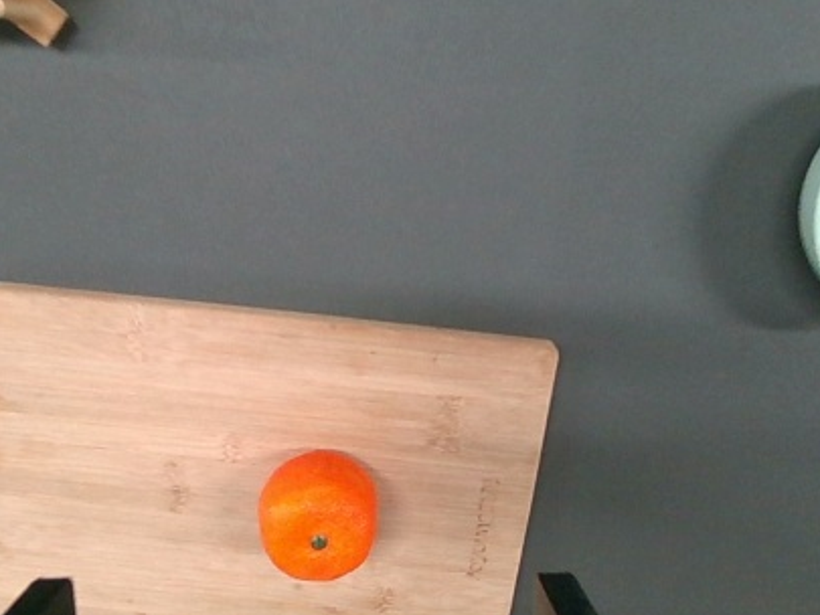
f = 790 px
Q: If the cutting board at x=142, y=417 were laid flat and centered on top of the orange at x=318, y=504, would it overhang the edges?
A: Yes.
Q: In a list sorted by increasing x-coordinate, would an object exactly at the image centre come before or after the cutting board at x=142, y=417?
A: After.
